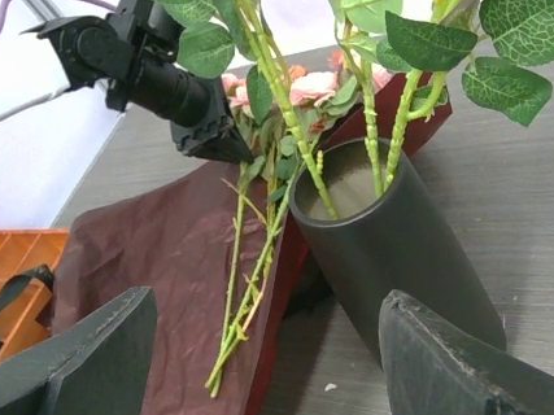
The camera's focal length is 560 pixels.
**Question:** Project the fingertip-to-vase at (385, 249) vector onto the approach axis: how long is it? Use a full sentence.
**Answer:** Counting only the direction the gripper points, the vase at (385, 249) is ahead of the jaw tips by 10.8 cm.

**Question:** what's the side-to-side gap from the fingers to the vase at (385, 249)
Use a full sentence.
**Answer:** Compared with the fingertips, the vase at (385, 249) sits off to the side by 6.4 cm to the right.

